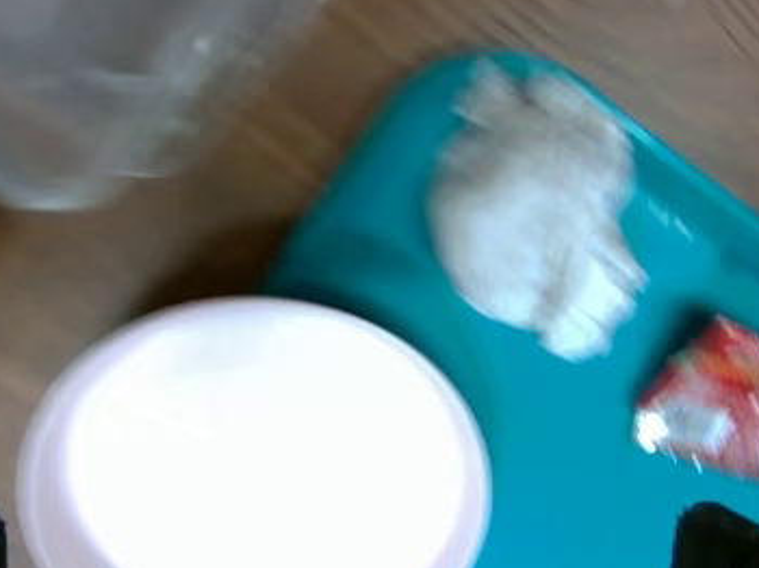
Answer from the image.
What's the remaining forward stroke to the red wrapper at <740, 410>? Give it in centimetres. 16.1 centimetres
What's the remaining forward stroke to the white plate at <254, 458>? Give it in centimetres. 16.6 centimetres
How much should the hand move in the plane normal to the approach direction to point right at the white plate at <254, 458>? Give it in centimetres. 3.7 centimetres left / 12.9 centimetres down
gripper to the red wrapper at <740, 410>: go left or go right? right
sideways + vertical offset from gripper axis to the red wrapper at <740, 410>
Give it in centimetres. 16.2 centimetres right / 10.0 centimetres down
